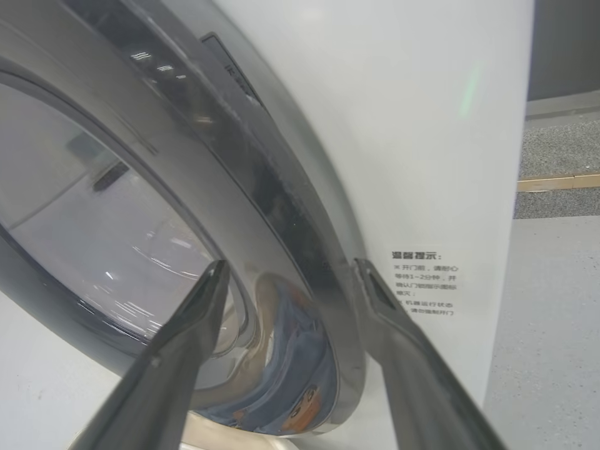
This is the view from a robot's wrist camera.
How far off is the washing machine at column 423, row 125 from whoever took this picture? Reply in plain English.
I'd say 12.5 cm.
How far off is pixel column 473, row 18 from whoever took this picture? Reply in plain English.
I'd say 10.1 cm.
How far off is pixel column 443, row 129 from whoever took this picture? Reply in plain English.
I'd say 12.3 cm.
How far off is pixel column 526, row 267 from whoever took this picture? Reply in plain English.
I'd say 70.5 cm.
